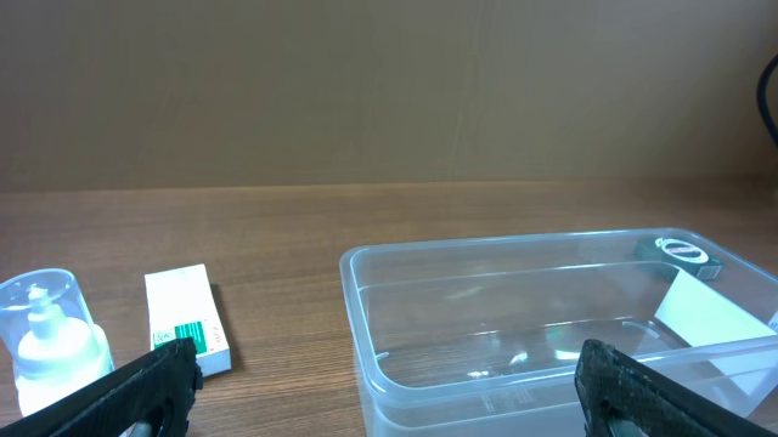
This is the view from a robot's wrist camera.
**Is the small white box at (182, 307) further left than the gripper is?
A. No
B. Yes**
B. Yes

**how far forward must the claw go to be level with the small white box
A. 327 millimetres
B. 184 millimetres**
B. 184 millimetres

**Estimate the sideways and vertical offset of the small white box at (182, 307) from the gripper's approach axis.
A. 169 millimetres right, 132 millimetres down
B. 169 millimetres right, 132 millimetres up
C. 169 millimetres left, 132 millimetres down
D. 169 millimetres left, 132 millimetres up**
C. 169 millimetres left, 132 millimetres down

